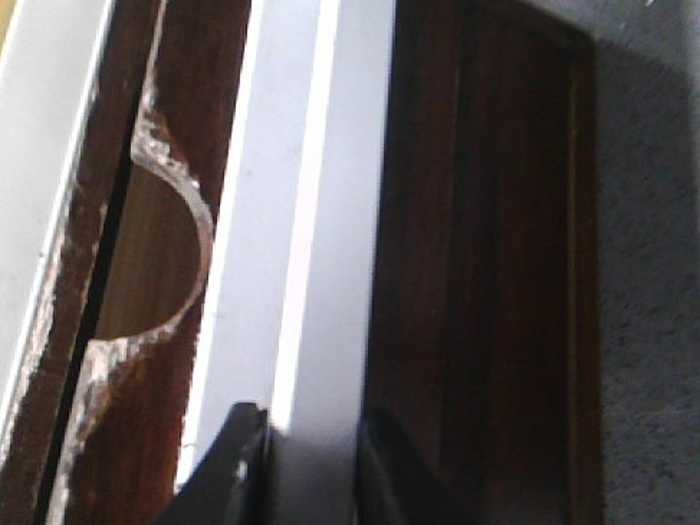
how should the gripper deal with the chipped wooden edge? touch it gently and avoid scraping along it, so no more of the finish flakes off.
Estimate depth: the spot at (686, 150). 279 mm
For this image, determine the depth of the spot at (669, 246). 275 mm
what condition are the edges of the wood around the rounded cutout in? they look worn and chipped, with lighter material showing through the dark finish.
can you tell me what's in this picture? it's a tilted close-up of dark brown wooden furniture with a rounded cutout, a long pale grey strip running across it, a speckled grey surface to the right, and dark gripper fingers at the bottom.
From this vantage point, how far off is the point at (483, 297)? 266 mm
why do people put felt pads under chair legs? to keep the chairs from scratching the floor and to make them quieter when they're moved.
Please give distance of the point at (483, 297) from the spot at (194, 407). 157 mm
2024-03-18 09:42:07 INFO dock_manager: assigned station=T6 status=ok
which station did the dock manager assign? station T6
